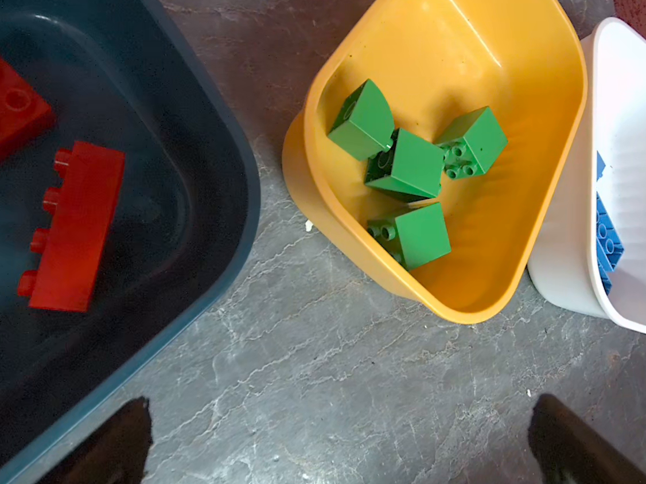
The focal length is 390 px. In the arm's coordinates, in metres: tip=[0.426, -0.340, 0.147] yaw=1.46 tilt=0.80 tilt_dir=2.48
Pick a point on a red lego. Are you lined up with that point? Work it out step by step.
Red lego: pixel (55, 285)
Going straight down, the gripper lands at: (217, 344)
Gap right in the picture: about -0.071 m
Gap up in the picture: about 0.030 m
Picture right, in the arm's axes = (cos(yaw), sin(yaw)) = (cos(1.46), sin(1.46)) = (0.111, 0.994)
Picture up, in the arm's axes = (-sin(yaw), cos(yaw)) = (-0.994, 0.111)
Move = gap right * picture right + gap up * picture up = -0.071 * (0.111, 0.994) + 0.030 * (-0.994, 0.111) = (-0.038, -0.067) m
Target = tip + move = (0.426, -0.340) + (-0.038, -0.067) = (0.388, -0.407) m
Length of the move = sqrt((-0.038)^2 + (-0.067)^2) = 0.077 m
Lined up (within 0.02 m)? 0.077 >= 0.02, so no
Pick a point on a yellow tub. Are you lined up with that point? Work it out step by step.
Yellow tub: pixel (465, 39)
Going straight down, the gripper lands at: (217, 344)
Gap right in the picture: about 0.190 m
Gap up in the picture: about 0.218 m
Picture right, in the arm's axes = (cos(yaw), sin(yaw)) = (cos(1.46), sin(1.46)) = (0.111, 0.994)
Picture up, in the arm's axes = (-sin(yaw), cos(yaw)) = (-0.994, 0.111)
Move = gap right * picture right + gap up * picture up = 0.190 * (0.111, 0.994) + 0.218 * (-0.994, 0.111) = (-0.196, 0.213) m
Target = tip + move = (0.426, -0.340) + (-0.196, 0.213) = (0.230, -0.127) m
Length of the move = sqrt((-0.196)^2 + 0.213^2) = 0.289 m
Lined up (within 0.02 m)? 0.289 >= 0.02, so no
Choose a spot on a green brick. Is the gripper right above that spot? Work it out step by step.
Green brick: pixel (362, 127)
Going straight down, the gripper lands at: (217, 344)
Gap right in the picture: about 0.069 m
Gap up in the picture: about 0.114 m
Picture right, in the arm's axes = (cos(yaw), sin(yaw)) = (cos(1.46), sin(1.46)) = (0.111, 0.994)
Picture up, in the arm's axes = (-sin(yaw), cos(yaw)) = (-0.994, 0.111)
Move = gap right * picture right + gap up * picture up = 0.069 * (0.111, 0.994) + 0.114 * (-0.994, 0.111) = (-0.106, 0.081) m
Target = tip + move = (0.426, -0.340) + (-0.106, 0.081) = (0.320, -0.259) m
Length of the move = sqrt((-0.106)^2 + 0.081^2) = 0.133 m
Lined up (within 0.02 m)? 0.133 >= 0.02, so no
